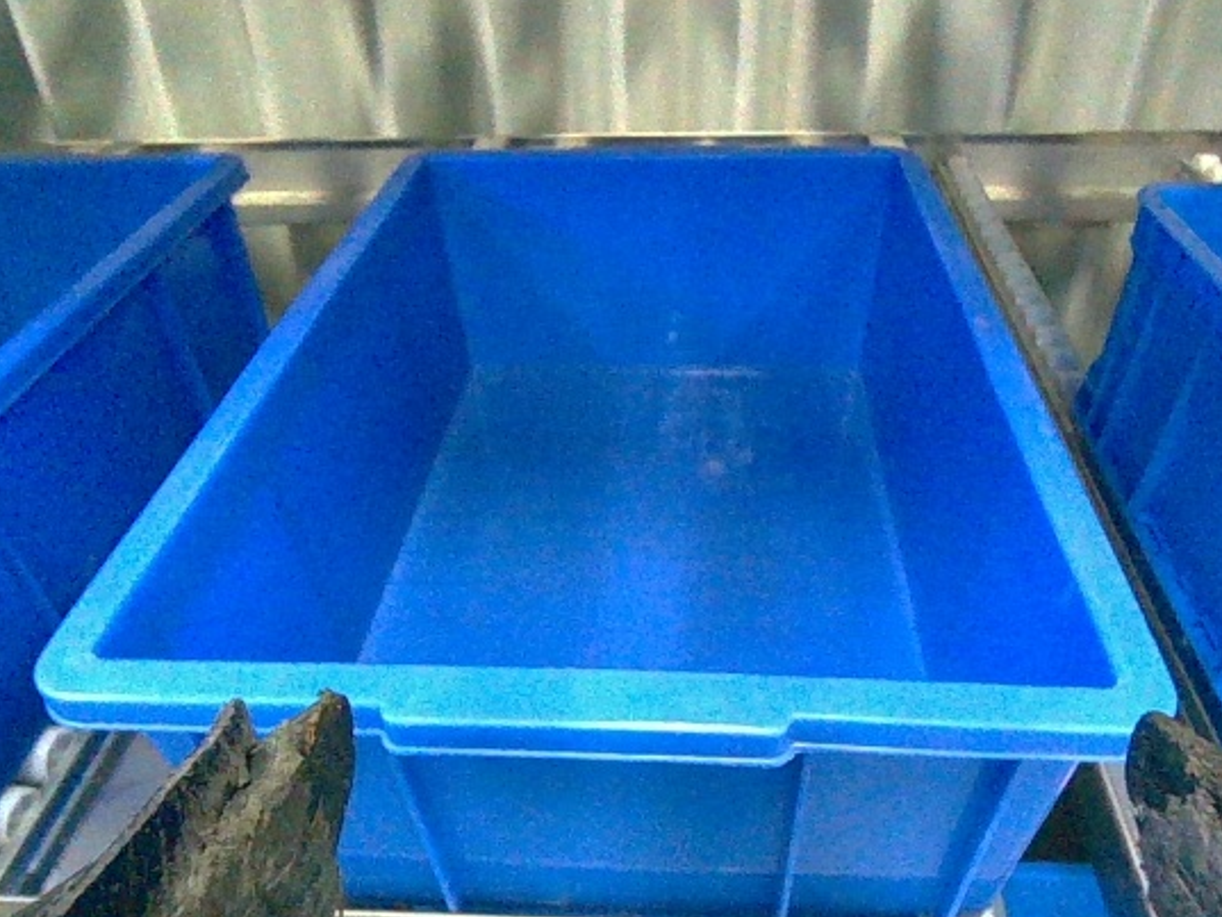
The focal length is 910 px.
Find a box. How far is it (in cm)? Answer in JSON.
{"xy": [670, 522], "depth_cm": 58.3}
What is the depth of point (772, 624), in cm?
51.4
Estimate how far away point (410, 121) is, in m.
1.230
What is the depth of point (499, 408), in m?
0.691
